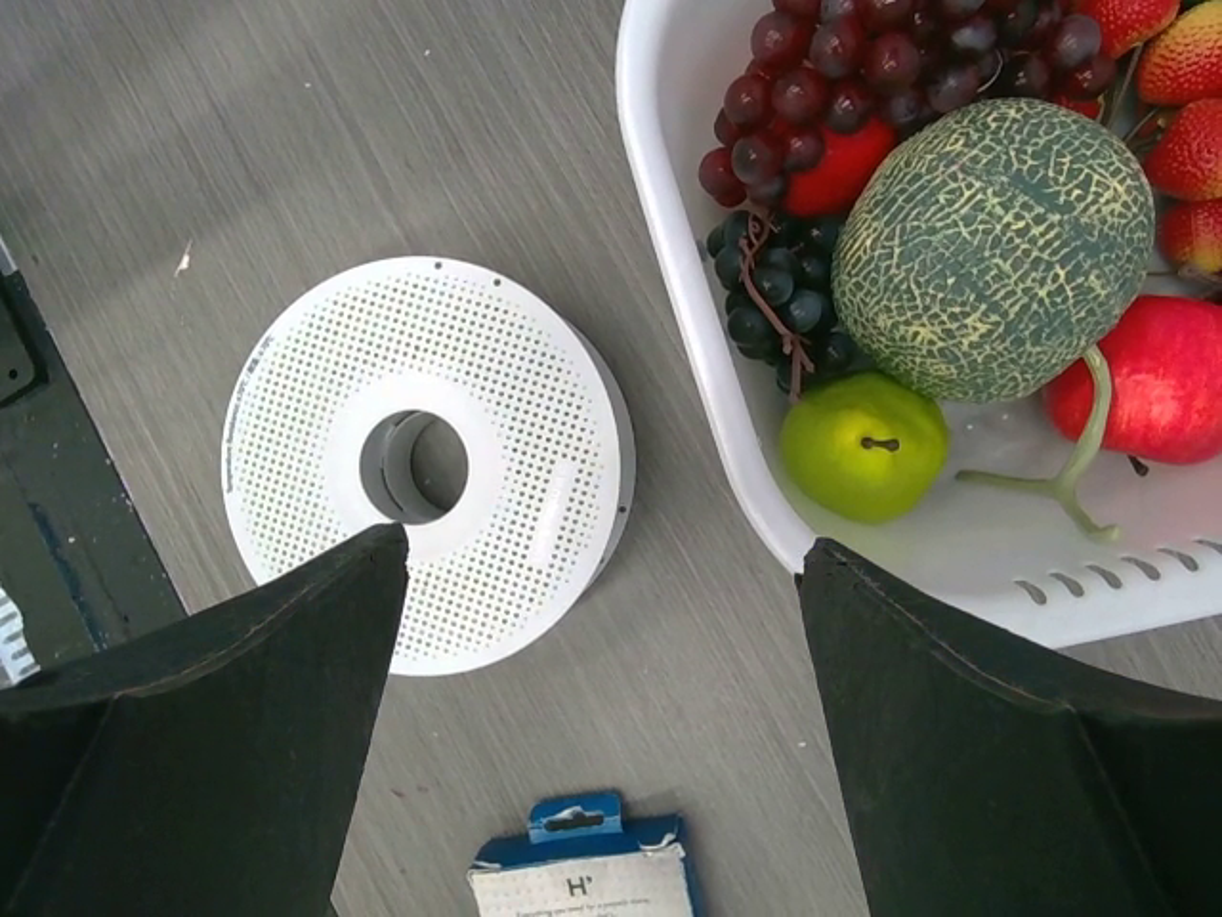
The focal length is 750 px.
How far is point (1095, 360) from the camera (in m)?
0.305
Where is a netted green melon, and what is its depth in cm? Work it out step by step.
Position in the image: (995, 247)
Edge pixels: (902, 147), (1086, 348)
Span in pixels = sqrt((1086 - 902)**2 + (348 - 147)**2) = 273 px
Physical span ~ 10.4 cm
Distance = focal length * physical span / span in pixels = 750 * 10.4 / 273 = 28.6 cm
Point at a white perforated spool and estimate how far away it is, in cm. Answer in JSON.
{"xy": [401, 335], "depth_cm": 35.3}
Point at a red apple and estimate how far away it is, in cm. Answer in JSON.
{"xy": [1165, 348], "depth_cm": 29.9}
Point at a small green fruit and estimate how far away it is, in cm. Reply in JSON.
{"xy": [863, 440], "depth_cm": 29.5}
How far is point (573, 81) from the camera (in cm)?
40.6
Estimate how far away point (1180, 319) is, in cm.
30.0
